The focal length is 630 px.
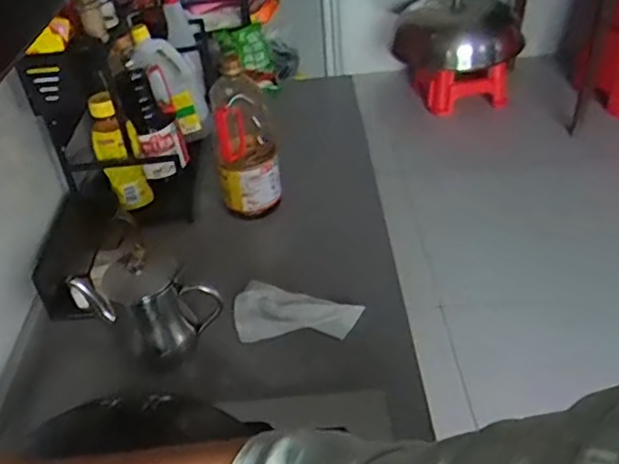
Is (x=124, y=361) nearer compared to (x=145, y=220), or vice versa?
(x=124, y=361)

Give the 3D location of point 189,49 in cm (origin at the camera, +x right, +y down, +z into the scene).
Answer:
(-29.1, -44.3, 150.6)

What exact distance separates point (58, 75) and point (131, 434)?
1.796 feet

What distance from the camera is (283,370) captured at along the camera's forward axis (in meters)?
0.923

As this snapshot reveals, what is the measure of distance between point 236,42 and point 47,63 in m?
0.710

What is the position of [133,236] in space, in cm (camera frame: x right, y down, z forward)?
(-29.6, 0.7, 103.9)

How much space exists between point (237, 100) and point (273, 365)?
16.92 inches

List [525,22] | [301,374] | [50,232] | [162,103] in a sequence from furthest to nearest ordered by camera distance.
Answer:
[525,22] → [162,103] → [50,232] → [301,374]

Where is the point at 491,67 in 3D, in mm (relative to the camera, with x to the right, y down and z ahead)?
(777, -705, 2728)

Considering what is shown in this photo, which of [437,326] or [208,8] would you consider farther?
[437,326]

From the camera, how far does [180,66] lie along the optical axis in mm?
1287

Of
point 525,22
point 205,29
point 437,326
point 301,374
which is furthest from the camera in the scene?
point 525,22

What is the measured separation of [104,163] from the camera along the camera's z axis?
1116 mm

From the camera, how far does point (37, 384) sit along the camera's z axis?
3.104 feet

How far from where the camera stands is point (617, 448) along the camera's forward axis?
236mm

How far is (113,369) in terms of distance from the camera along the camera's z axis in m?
0.963

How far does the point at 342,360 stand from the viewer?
917 mm

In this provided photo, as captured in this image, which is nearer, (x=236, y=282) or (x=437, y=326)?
(x=236, y=282)

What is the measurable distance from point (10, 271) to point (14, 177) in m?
0.160

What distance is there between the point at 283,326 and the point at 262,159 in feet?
1.066

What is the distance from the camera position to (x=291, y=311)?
3.114ft

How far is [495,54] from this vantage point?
2582 mm

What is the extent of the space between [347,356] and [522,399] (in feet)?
4.228
